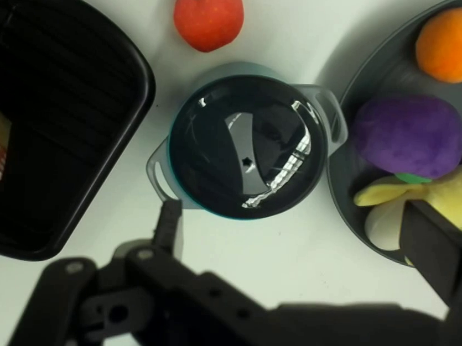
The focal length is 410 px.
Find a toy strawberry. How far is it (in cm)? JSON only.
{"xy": [209, 15], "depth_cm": 29.5}
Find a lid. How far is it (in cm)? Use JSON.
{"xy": [216, 150], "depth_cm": 28.8}
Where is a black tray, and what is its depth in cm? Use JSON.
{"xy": [77, 182], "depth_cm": 40.0}
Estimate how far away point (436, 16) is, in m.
0.308
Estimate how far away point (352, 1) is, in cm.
33.2
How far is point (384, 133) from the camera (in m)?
0.309
